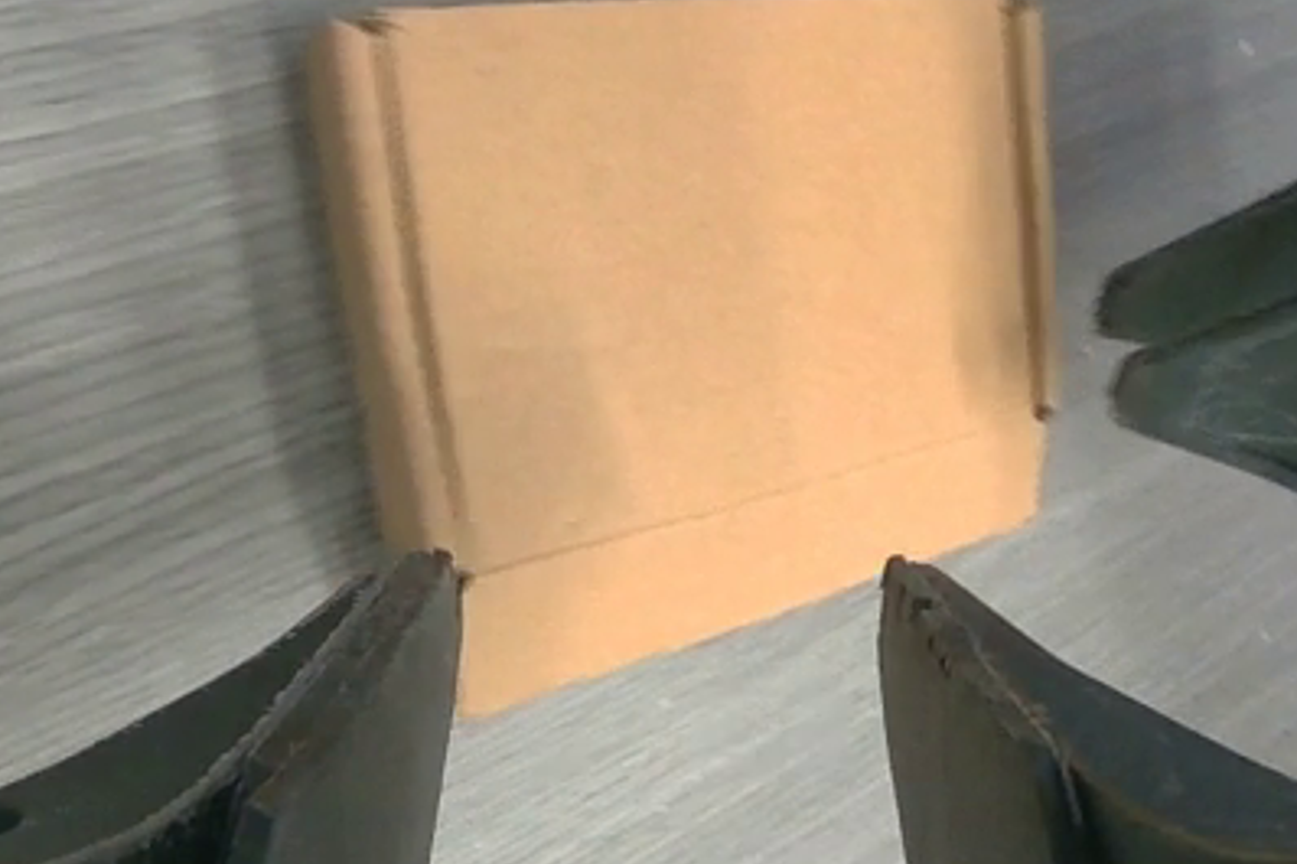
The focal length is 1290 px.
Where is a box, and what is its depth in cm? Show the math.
Location: (695, 268)
Edge pixels: (673, 1), (713, 635)
Size in pixels = √((713 − 673)² + (635 − 1)²) = 635 px
Physical size ≈ 10.6 cm
Distance from the camera = focal length × physical size / size in pixels = 1290 × 10.6 / 635 = 21.5 cm
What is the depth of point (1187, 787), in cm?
7.9
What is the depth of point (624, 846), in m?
0.244
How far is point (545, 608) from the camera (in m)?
0.203
